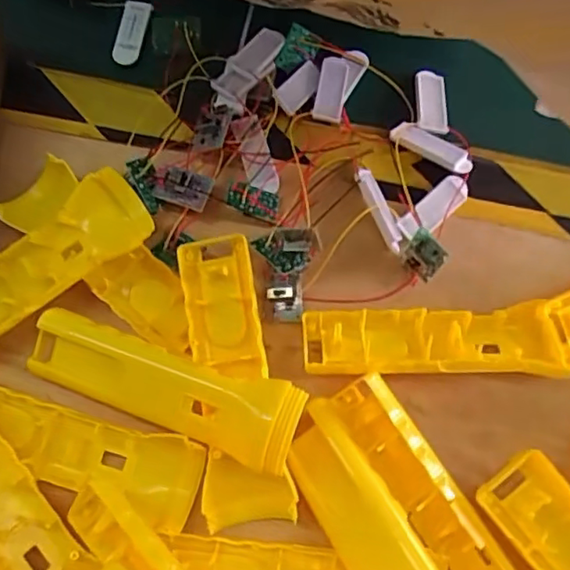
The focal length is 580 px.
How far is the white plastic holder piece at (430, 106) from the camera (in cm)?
42.7
